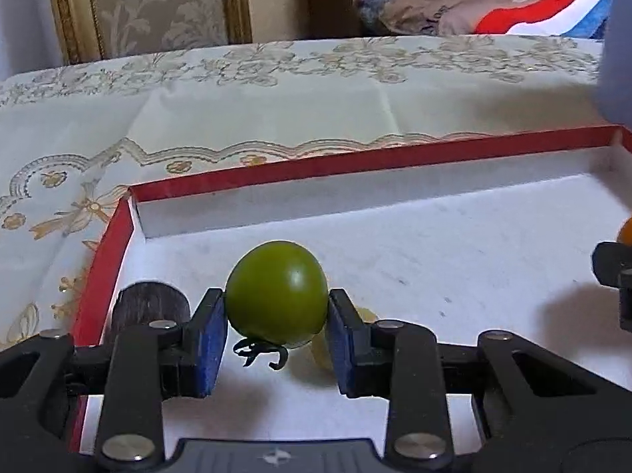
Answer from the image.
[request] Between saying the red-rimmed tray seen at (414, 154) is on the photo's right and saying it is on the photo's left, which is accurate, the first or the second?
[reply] The first.
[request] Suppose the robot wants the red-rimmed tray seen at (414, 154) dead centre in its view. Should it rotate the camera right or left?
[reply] Right.
